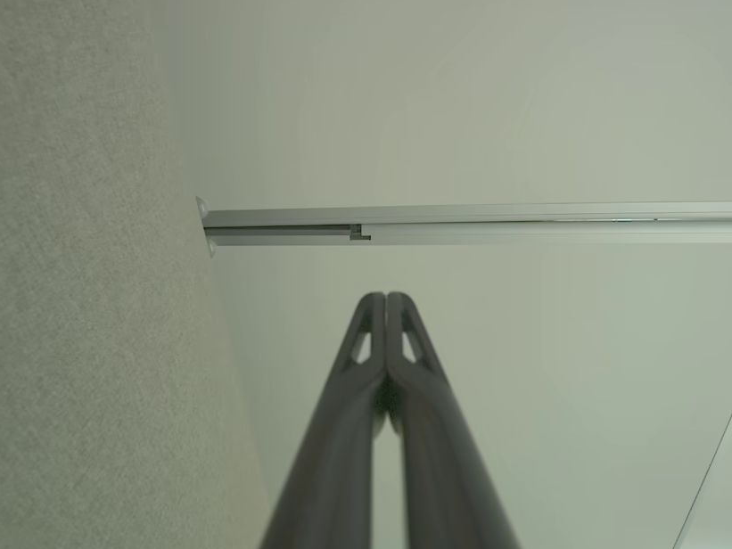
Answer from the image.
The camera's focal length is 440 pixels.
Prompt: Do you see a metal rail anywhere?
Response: yes

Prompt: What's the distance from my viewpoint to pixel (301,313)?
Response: approx. 31.9 inches

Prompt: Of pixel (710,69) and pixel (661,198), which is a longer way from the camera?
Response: pixel (661,198)

